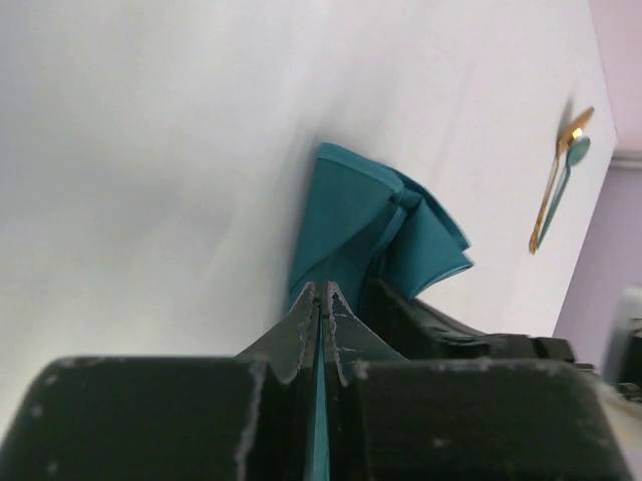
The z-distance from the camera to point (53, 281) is 5.9 inches.
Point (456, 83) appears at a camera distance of 12.5 inches.
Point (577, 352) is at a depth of 29.1 inches.
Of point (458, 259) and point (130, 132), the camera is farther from point (458, 259).
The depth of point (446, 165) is 13.2 inches.
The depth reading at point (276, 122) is 8.1 inches.
